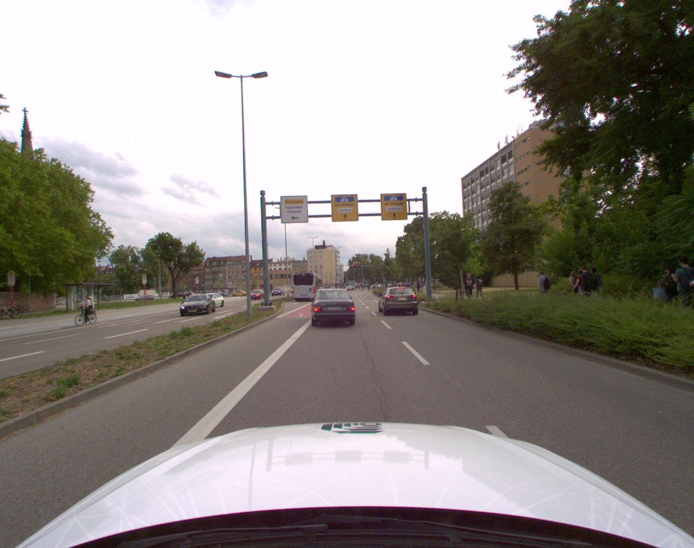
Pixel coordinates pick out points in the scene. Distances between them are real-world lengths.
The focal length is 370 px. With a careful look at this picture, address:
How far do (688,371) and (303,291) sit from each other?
1413 inches

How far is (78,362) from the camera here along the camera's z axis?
7.65m

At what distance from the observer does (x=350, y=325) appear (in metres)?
14.0

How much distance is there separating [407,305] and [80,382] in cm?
1411

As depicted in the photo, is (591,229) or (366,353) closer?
(366,353)

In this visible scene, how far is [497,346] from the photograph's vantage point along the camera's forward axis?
28.0 feet

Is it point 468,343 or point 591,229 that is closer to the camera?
point 468,343

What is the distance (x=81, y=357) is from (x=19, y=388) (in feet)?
8.80

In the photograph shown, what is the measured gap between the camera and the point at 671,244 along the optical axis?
1377 centimetres

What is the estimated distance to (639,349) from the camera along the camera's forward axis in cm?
626

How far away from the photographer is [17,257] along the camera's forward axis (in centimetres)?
2701

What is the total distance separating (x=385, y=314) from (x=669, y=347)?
520 inches

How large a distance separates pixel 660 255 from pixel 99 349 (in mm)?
18780

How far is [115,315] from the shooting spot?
31.0 m

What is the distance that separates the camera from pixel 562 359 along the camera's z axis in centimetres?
690

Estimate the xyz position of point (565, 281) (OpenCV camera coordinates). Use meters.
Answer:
(11.61, 0.38, 19.57)

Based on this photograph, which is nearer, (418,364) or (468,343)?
(418,364)

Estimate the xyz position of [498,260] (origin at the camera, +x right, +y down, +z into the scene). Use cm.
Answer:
(1542, -138, 3740)

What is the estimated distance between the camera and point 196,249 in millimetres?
61726

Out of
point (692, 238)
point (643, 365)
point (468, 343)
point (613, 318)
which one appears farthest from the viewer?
point (692, 238)

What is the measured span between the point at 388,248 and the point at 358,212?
2188cm

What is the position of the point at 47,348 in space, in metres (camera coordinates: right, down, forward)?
(-9.70, 2.37, 11.86)

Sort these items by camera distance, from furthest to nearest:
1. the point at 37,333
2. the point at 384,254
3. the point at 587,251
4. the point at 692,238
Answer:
the point at 384,254
the point at 587,251
the point at 37,333
the point at 692,238
